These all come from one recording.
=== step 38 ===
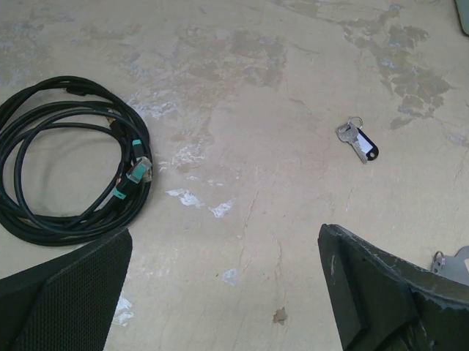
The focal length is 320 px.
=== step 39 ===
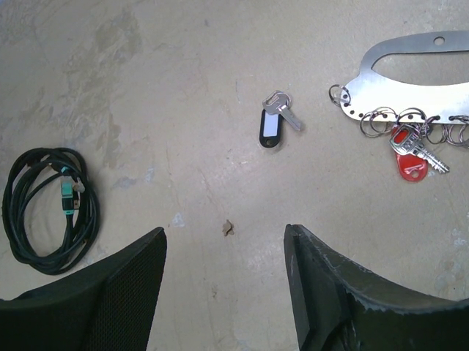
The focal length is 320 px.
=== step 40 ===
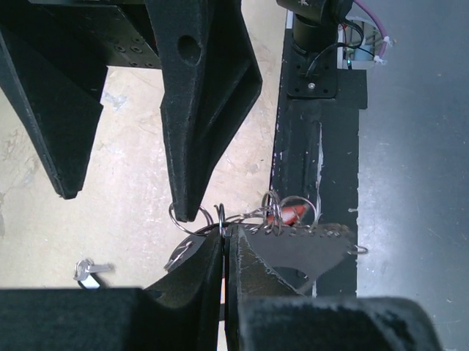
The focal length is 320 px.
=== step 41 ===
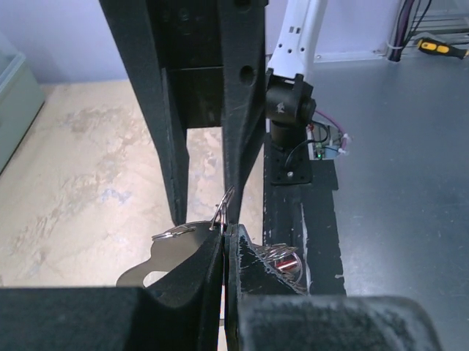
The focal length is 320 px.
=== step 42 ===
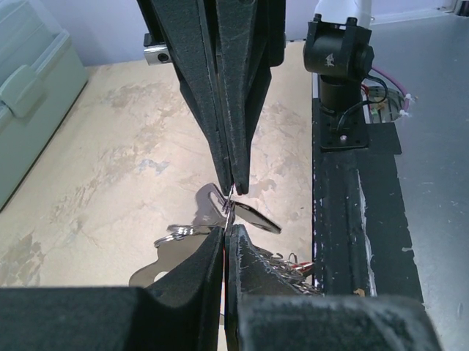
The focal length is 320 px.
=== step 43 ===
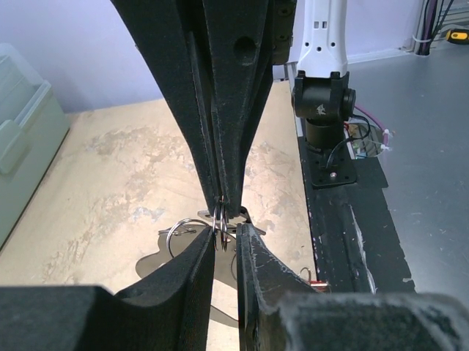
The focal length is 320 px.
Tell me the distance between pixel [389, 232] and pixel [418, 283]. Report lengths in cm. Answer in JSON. {"value_cm": 7.5}
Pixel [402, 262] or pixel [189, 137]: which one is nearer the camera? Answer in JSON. {"value": "pixel [189, 137]"}
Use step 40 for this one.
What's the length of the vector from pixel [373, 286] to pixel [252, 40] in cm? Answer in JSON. {"value_cm": 40.1}
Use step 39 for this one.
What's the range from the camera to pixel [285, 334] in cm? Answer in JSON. {"value_cm": 29.2}
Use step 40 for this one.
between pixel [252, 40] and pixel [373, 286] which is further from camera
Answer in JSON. {"value": "pixel [252, 40]"}
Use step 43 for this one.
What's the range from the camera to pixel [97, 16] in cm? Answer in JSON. {"value_cm": 69.0}
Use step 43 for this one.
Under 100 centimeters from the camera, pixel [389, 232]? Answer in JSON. {"value": true}
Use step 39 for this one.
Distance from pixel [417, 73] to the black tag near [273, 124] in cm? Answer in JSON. {"value_cm": 13.5}
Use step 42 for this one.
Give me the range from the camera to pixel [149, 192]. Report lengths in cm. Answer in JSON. {"value_cm": 50.3}
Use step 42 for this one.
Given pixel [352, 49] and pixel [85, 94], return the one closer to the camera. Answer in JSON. {"value": "pixel [352, 49]"}
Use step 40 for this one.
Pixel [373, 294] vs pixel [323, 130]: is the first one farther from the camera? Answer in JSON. {"value": false}
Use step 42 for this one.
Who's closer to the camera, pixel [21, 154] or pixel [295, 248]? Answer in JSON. {"value": "pixel [295, 248]"}
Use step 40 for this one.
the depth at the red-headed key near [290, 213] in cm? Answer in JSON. {"value_cm": 39.7}
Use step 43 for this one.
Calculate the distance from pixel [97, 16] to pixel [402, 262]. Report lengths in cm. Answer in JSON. {"value_cm": 74.7}
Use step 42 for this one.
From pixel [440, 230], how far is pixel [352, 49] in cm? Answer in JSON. {"value_cm": 24.2}
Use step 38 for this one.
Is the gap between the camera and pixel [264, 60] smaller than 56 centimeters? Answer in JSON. {"value": true}
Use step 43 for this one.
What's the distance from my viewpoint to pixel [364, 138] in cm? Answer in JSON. {"value_cm": 53.7}
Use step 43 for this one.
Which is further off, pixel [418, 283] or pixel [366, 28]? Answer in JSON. {"value": "pixel [366, 28]"}
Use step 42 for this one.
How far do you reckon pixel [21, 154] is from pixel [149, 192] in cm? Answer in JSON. {"value_cm": 27.4}
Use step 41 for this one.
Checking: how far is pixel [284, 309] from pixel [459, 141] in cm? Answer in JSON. {"value_cm": 65.1}
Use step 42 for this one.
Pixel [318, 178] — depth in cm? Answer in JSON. {"value_cm": 44.5}
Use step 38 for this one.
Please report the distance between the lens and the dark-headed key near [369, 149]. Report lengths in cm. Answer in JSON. {"value_cm": 37.1}
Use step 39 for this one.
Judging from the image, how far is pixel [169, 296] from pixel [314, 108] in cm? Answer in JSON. {"value_cm": 25.4}
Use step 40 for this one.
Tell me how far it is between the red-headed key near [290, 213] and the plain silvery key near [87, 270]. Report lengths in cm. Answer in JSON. {"value_cm": 27.3}
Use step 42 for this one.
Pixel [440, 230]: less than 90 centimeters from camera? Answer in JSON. {"value": true}
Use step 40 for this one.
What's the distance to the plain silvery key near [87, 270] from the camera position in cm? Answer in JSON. {"value_cm": 41.3}
